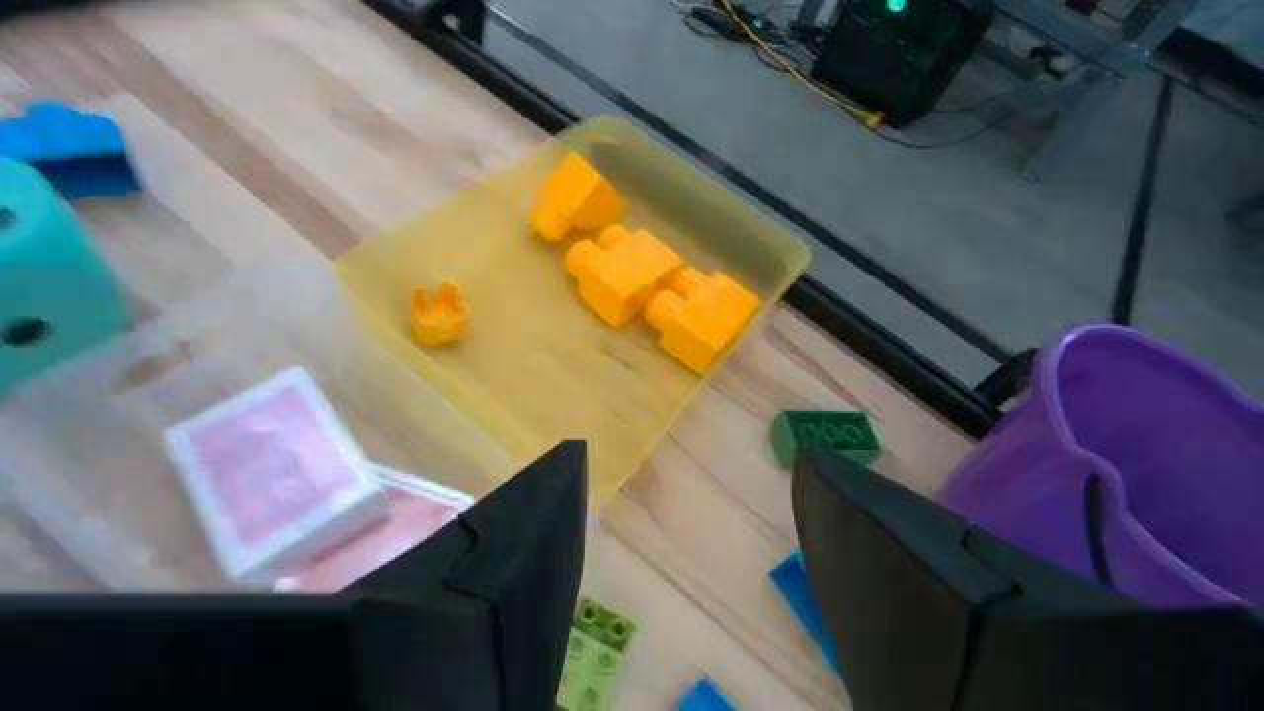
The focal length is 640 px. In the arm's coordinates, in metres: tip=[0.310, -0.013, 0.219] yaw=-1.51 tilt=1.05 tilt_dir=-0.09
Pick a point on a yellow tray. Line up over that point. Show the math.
Yellow tray: at (761, 236)
Spot straight below the gripper: below the image
Gap right in the image ~ 0.131 m
Gap up in the image ~ 0.302 m
Image right, in the arm's axes = (cos(yaw), sin(yaw)) = (cos(-1.51), sin(-1.51)) = (0.061, -0.998)
Image up, in the arm's axes = (-sin(yaw), cos(yaw)) = (0.998, 0.061)
Move = gap right * image right + gap up * image up = 0.131 * (0.061, -0.998) + 0.302 * (0.998, 0.061) = (0.309, -0.112) m
Goal = tip + move = (0.310, -0.013) + (0.309, -0.112) = (0.619, -0.125) m
Length of the move = sqrt(0.309**2 + (-0.112)**2) = 0.329 m
Lined up to begin with (within 0.02 m)? 0.329 >= 0.02, so no
